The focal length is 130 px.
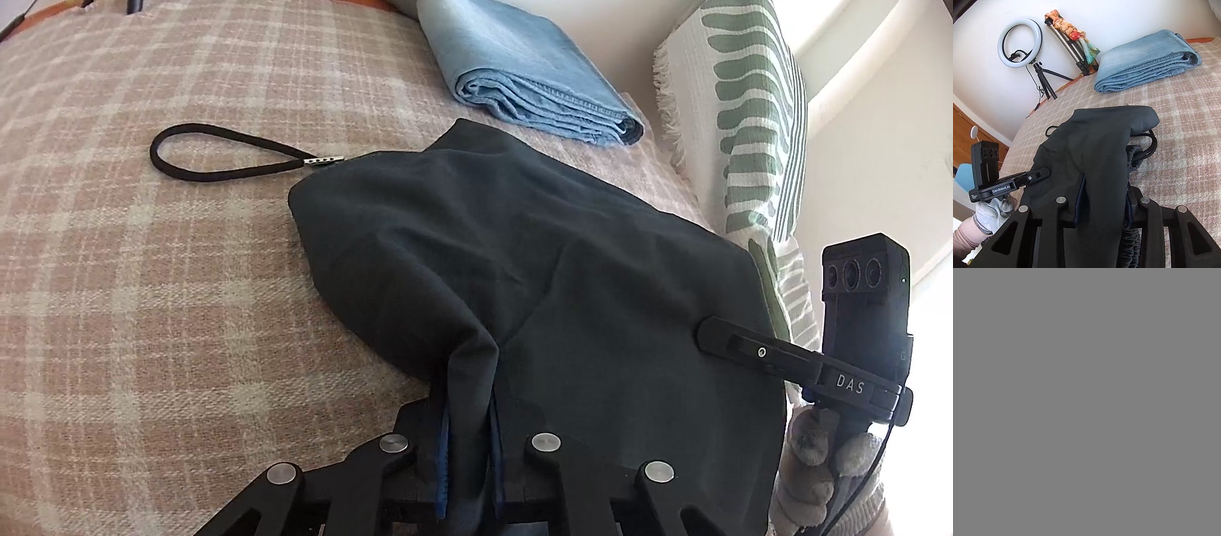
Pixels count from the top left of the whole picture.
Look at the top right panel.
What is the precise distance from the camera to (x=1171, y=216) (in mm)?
53

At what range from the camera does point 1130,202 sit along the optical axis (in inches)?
2.82

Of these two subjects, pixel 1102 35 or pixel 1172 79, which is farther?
pixel 1102 35

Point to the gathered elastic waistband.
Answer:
(1130, 169)

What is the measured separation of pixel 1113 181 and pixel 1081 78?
0.451 metres

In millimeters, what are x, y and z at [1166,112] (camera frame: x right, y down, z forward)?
(113, -33, 154)

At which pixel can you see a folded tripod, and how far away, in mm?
(1070, 45), 376 mm

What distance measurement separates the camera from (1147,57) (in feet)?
0.666

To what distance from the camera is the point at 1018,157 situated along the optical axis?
0.453 m

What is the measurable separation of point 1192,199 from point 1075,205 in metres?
0.109

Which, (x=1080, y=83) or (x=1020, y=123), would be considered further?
(x=1020, y=123)

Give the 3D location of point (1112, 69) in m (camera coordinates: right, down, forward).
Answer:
(0.054, -0.148, 0.257)

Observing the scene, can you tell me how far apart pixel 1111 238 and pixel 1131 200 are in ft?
0.104

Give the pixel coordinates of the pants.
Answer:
[1095, 144]

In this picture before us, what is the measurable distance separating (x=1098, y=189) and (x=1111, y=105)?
188 mm

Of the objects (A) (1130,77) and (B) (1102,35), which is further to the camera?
(B) (1102,35)

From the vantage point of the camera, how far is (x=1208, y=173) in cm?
7.9

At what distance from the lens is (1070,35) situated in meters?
0.340

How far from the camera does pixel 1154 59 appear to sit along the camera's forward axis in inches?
7.19

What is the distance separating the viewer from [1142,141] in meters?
0.155
